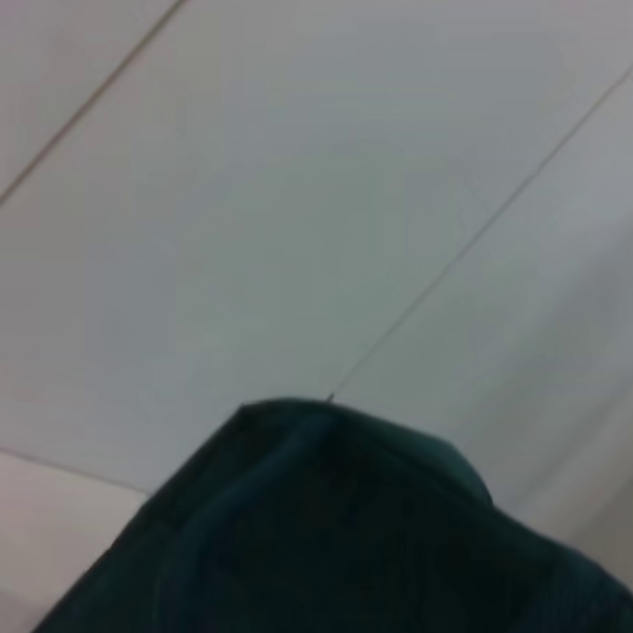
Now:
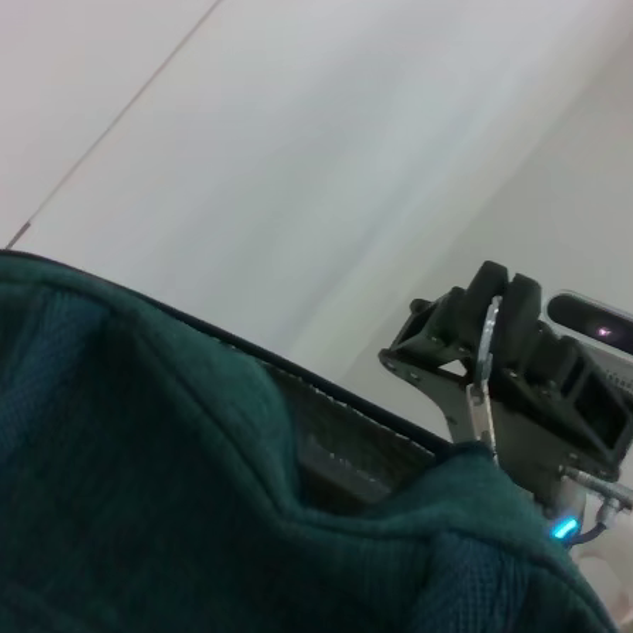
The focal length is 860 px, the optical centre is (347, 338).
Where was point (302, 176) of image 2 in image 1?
[554, 354]
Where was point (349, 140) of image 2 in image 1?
[599, 321]
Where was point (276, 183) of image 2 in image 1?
[530, 362]
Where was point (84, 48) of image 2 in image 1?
[382, 276]
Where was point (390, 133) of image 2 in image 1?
out of view
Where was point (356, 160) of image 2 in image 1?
[605, 337]
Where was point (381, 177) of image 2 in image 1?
[630, 350]
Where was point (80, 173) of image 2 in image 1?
[369, 368]
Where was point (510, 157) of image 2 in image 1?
out of view
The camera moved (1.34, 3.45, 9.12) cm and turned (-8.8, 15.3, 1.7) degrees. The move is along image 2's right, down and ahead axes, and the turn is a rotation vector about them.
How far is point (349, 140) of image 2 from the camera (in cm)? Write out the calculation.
In image 1: (599, 321)
Lens distortion: small
Corrected for the turn = (599, 321) rotated by (8.8, -15.3, -1.7) degrees = (362, 186)
Shift in y = 186 - 140 = 46 px
Pixels from centre = 186 - 338 = -152 px
Depth = (focal length · move down - pixels from centre · move ahead) / shift = (860 · 3.45 - (-152) · 9.12) / 46 = (2967 - (-1386.24)) / 46 = 4353.24 / 46 = 94.6 cm
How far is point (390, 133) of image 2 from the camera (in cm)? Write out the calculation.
In image 1: out of view, so can't triangulate
Estimated depth ≈ 104.0 cm
